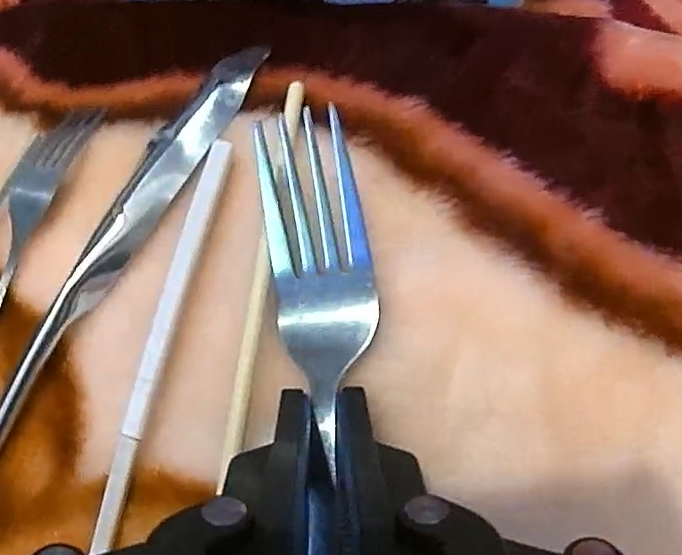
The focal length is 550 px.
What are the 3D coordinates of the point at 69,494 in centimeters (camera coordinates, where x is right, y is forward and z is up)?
(-7.3, 12.6, -5.9)

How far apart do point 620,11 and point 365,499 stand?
0.676ft

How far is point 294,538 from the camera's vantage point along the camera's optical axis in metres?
0.073

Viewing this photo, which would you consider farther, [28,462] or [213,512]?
[28,462]

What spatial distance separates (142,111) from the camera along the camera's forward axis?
0.177m

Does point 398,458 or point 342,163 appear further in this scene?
point 342,163

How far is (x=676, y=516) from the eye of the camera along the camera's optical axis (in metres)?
0.099

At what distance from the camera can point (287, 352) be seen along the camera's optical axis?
130 millimetres

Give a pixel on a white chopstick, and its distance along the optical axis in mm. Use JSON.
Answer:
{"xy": [174, 290], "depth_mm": 142}

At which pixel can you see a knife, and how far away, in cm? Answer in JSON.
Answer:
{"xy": [129, 227], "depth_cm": 15.3}

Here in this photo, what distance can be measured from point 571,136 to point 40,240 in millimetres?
170

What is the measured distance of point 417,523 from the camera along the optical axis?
7.1cm

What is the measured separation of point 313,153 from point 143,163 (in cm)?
5.7

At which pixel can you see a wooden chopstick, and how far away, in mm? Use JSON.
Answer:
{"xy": [252, 343], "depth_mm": 133}

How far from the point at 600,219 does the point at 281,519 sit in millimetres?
108

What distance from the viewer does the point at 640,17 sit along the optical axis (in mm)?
180

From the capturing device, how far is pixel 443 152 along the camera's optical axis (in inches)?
5.80

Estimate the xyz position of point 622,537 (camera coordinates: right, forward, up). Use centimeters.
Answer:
(6.3, 10.0, -5.8)

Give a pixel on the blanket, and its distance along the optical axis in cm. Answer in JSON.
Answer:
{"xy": [628, 361], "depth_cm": 11.6}

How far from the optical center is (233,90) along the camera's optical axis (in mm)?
169
